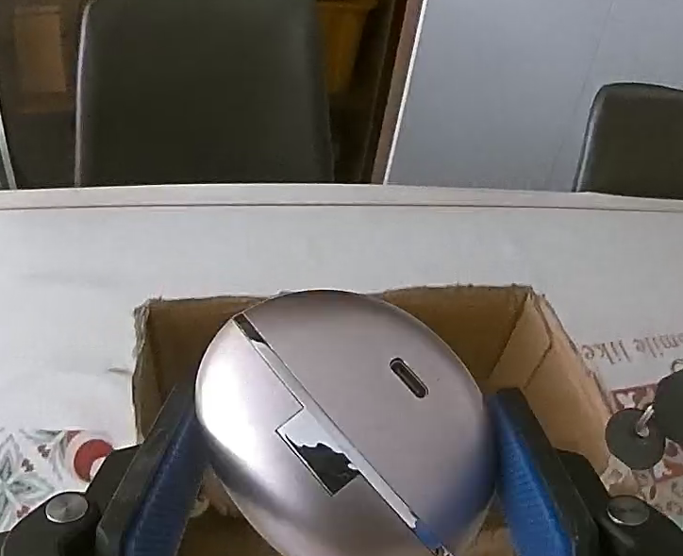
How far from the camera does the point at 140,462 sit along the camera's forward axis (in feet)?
0.300

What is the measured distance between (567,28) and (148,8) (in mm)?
769

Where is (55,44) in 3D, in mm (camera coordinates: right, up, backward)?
(-590, 471, -1018)

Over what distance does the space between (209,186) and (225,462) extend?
1.776 feet

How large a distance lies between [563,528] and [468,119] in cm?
112.2

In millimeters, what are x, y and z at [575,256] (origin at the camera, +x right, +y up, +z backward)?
(264, 23, -616)

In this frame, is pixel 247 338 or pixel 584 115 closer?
pixel 247 338

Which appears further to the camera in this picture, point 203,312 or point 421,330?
point 203,312

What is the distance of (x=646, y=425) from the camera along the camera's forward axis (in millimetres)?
146

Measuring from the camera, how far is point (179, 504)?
95 millimetres

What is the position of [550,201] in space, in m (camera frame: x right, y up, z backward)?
(0.262, 0.094, -0.689)

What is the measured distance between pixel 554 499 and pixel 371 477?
3.1cm

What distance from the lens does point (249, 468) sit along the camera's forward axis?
9.8 cm

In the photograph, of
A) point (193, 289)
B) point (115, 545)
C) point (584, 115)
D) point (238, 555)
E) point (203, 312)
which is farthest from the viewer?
point (584, 115)

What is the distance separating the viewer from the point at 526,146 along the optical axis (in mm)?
1182

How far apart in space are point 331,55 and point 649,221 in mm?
759

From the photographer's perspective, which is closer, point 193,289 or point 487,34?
point 193,289

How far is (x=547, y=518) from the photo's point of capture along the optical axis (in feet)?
0.266

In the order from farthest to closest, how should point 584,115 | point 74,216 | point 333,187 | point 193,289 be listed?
point 584,115
point 333,187
point 74,216
point 193,289

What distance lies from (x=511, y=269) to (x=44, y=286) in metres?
0.460

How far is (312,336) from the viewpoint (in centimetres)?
10.5

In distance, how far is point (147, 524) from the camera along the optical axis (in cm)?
8.0

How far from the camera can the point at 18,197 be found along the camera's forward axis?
1.830 feet
